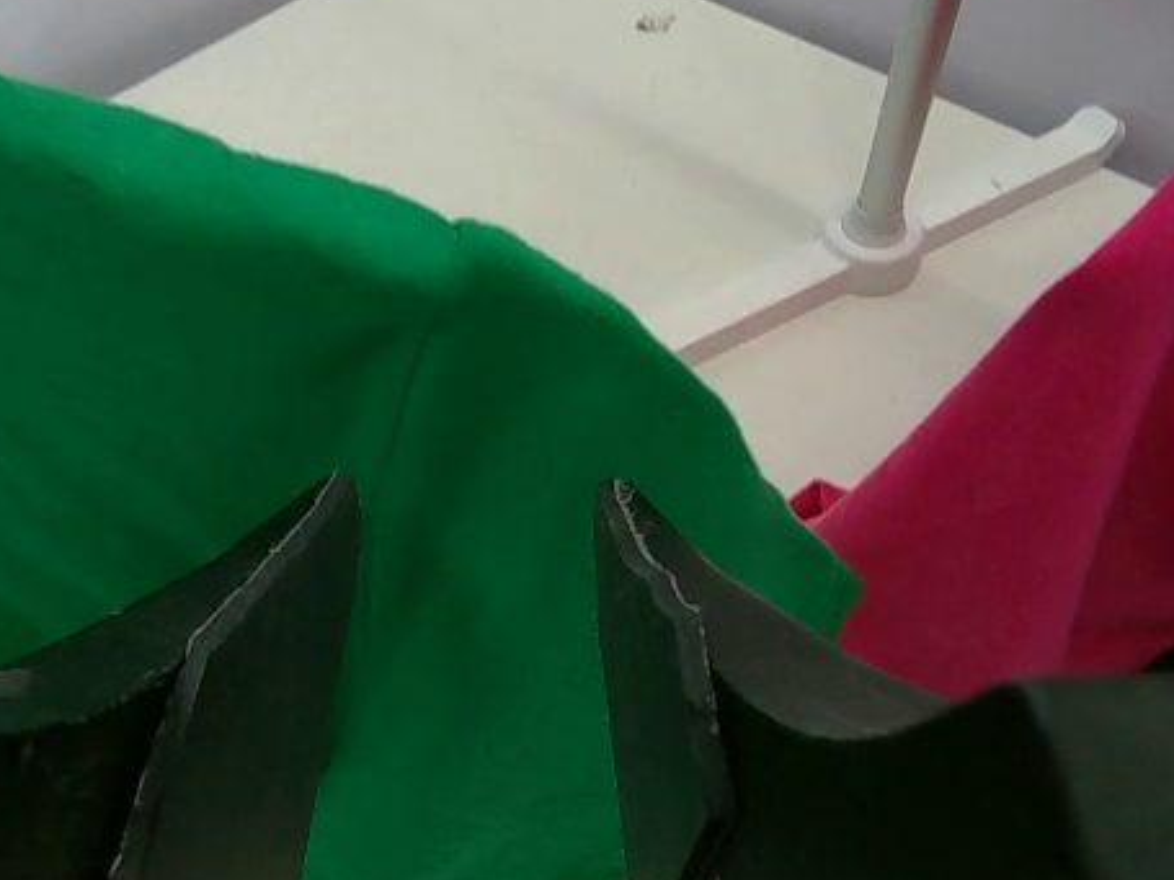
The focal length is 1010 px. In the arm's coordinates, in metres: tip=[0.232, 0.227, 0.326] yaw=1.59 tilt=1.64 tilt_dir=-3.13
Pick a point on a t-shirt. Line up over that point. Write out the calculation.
T-shirt: at (83, 334)
Spot straight below the gripper: (514, 684)
Offset right in the image ≈ -0.060 m
Offset up in the image ≈ 0.022 m
Image right, in the arm's axes = (cos(yaw), sin(yaw)) = (cos(1.59), sin(1.59)) = (-0.019, 1.000)
Image up, in the arm's axes = (-sin(yaw), cos(yaw)) = (-1.000, -0.019)
Move = offset right · image right + offset up · image up = -0.060 · (-0.019, 1.000) + 0.022 · (-1.000, -0.019) = (-0.021, -0.060) m
New position = tip + move = (0.232, 0.227) + (-0.021, -0.060) = (0.211, 0.167) m
Distance to move = √((-0.021)² + (-0.060)²) = 0.064 m
Lined up already (within 0.02 m)? 0.064 ≥ 0.02, so no
